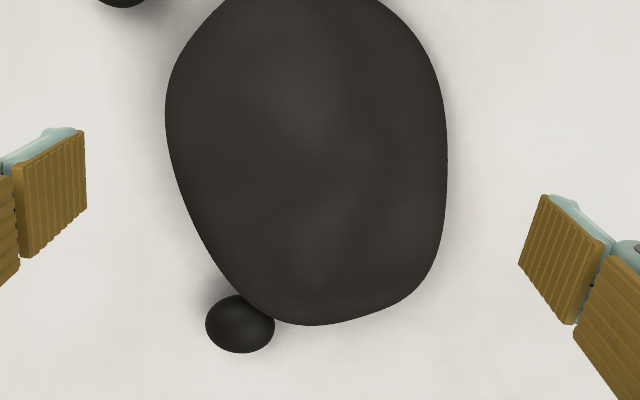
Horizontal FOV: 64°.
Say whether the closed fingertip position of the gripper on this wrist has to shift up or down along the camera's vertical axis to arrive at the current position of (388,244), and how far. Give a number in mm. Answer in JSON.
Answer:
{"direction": "down", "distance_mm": 22}

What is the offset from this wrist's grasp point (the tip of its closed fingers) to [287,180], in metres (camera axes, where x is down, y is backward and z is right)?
(-0.009, -0.024, -0.012)

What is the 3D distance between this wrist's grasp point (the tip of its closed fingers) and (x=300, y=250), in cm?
4.6

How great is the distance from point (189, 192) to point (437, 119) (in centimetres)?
12.5

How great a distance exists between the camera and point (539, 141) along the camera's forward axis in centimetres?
27.8

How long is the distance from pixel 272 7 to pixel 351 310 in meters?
0.15

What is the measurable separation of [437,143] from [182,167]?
4.85 inches

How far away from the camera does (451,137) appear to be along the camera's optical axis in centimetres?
27.8

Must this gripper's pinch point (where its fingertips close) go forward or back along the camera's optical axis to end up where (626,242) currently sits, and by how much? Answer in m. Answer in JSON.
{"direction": "back", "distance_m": 0.038}

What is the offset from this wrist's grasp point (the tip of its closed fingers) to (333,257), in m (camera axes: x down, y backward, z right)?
(0.028, -0.041, 0.009)

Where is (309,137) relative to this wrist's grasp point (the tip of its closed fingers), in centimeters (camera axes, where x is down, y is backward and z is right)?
(-2.7, -1.9, -0.2)

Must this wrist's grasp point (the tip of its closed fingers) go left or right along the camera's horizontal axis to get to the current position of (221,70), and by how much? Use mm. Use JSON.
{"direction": "left", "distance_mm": 40}

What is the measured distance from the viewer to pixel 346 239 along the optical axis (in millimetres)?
243

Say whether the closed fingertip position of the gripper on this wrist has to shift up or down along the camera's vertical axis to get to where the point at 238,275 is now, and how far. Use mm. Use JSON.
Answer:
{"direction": "down", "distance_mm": 38}

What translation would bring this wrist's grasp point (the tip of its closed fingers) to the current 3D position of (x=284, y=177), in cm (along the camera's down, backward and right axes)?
(-1.0, -2.4, -1.3)

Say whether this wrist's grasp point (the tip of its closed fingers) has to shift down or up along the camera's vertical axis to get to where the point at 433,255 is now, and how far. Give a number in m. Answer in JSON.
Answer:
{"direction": "down", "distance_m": 0.029}

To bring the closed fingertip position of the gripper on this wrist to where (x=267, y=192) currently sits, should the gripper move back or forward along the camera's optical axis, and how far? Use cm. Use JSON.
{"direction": "forward", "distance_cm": 2.7}

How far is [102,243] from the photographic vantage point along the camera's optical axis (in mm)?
304

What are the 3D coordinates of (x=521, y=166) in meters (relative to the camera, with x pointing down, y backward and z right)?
(-0.018, -0.284, 0.111)

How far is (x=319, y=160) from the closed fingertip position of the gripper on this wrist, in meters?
0.03
